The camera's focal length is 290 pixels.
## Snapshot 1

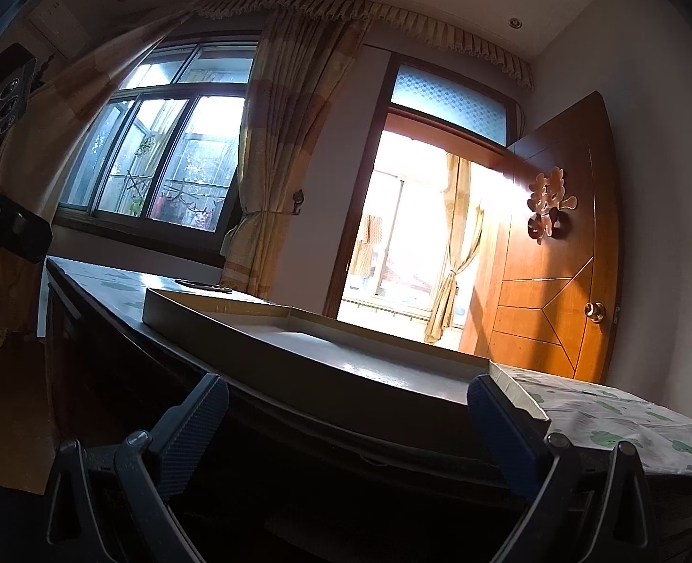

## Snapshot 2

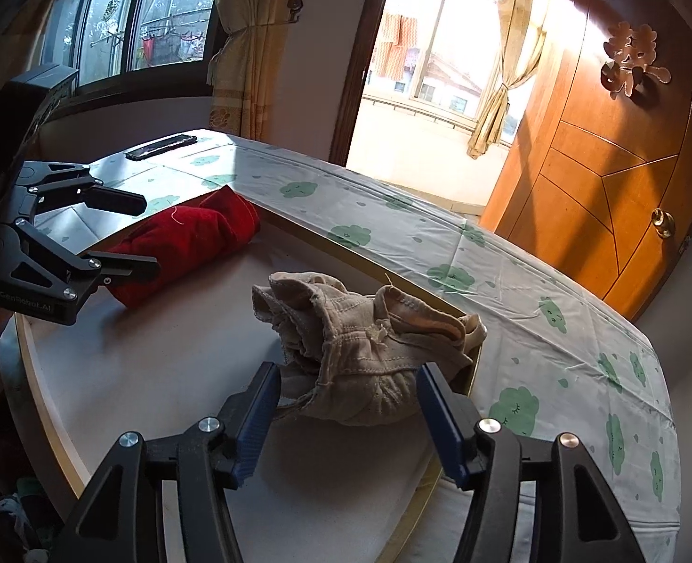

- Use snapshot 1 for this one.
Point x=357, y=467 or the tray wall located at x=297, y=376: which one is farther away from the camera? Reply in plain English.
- the tray wall located at x=297, y=376
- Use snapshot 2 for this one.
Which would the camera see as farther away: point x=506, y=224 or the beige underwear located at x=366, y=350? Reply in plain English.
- Farther: point x=506, y=224
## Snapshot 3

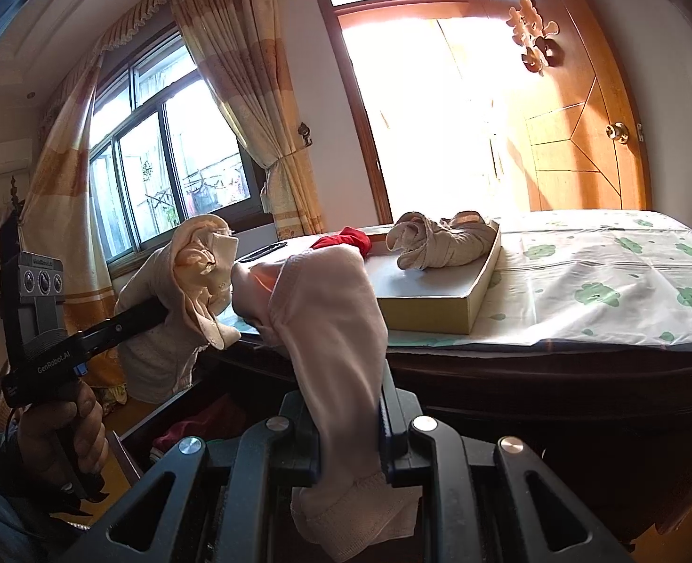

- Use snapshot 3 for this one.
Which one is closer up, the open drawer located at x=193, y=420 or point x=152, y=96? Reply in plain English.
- Looks like the open drawer located at x=193, y=420.
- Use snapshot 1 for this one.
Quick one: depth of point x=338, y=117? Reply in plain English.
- 1.259 m, roughly.
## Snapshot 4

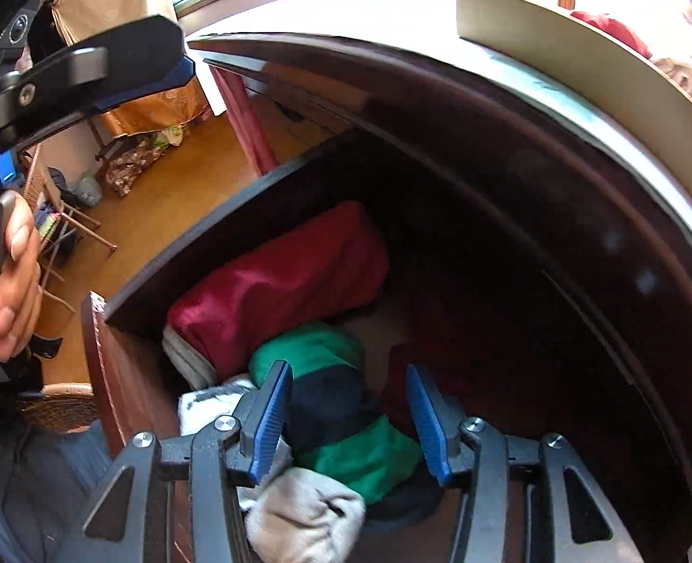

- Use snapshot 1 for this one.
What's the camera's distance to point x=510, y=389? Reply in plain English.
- I'd say 0.184 m.
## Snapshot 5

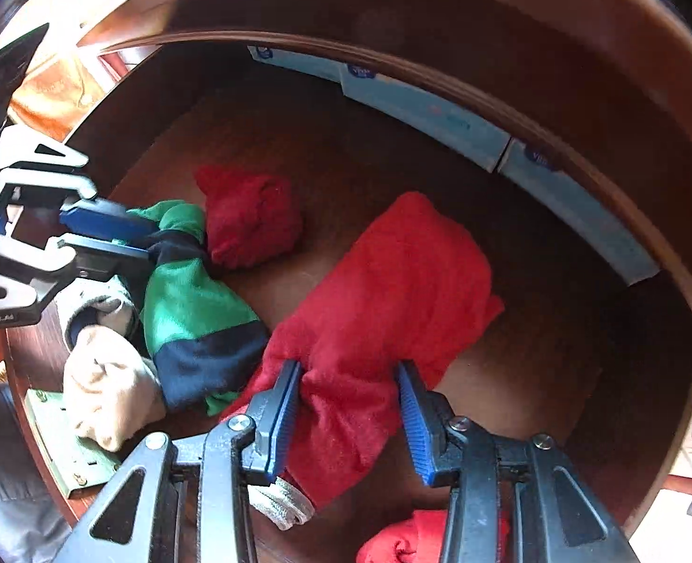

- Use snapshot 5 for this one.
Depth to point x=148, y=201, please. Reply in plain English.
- The camera is 0.179 m from point x=148, y=201.
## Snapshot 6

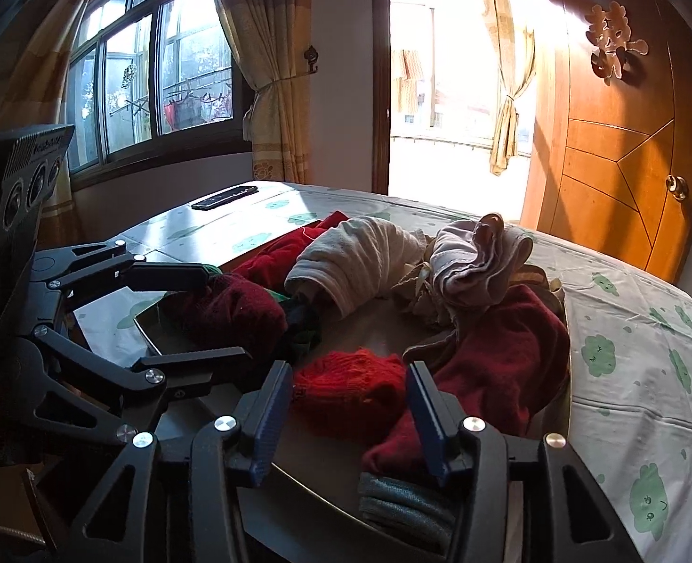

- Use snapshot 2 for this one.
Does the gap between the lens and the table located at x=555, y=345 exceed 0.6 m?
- no
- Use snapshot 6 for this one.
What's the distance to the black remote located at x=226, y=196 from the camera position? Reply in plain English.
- Maybe 0.589 m.
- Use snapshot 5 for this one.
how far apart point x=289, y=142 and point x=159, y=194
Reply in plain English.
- Just about 0.106 m.
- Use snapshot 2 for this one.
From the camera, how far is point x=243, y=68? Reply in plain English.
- About 0.720 m.
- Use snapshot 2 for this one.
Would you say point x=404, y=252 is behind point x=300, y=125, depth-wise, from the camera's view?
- no
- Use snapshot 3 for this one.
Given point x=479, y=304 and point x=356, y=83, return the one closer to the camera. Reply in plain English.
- Looks like point x=479, y=304.
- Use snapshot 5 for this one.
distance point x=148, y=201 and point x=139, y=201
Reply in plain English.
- I get 0.012 m.
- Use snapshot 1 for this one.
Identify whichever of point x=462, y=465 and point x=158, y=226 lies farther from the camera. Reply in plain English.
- Probably point x=158, y=226.
